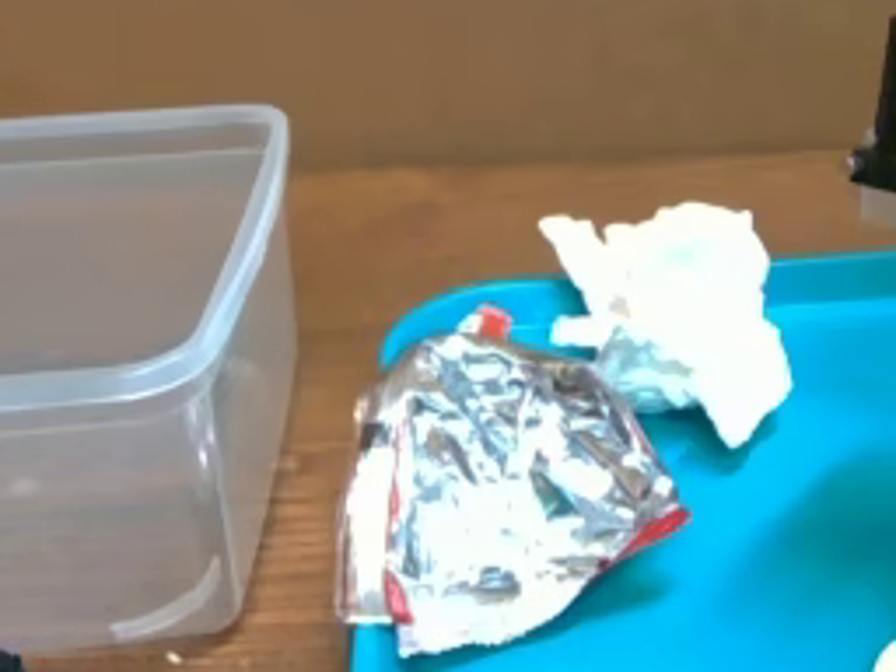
Query: Grasp planning: width of the crinkled silver-and-red foil wrapper in cm? Digits only.
Result: 9.2
